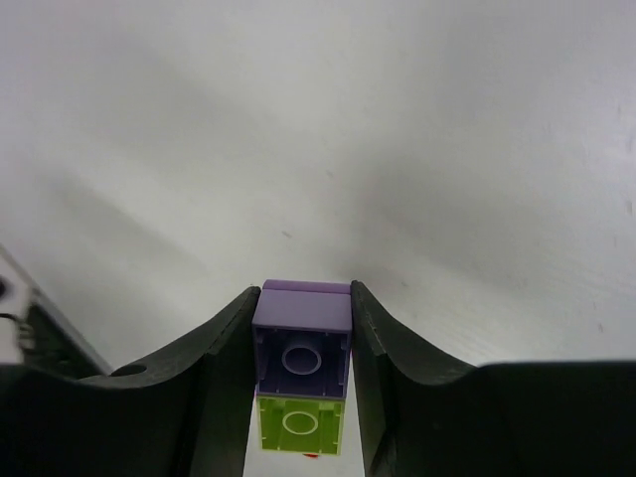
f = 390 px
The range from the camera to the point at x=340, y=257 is 226 mm.
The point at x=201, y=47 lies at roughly 258 mm from the camera.
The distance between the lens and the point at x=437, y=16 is 184 mm.
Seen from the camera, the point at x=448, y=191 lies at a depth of 191 mm.
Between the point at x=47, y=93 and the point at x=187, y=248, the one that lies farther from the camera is the point at x=47, y=93.
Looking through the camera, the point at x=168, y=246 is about 299 mm away.
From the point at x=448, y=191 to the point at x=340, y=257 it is 70 mm.
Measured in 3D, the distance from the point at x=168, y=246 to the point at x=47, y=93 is 203 mm.
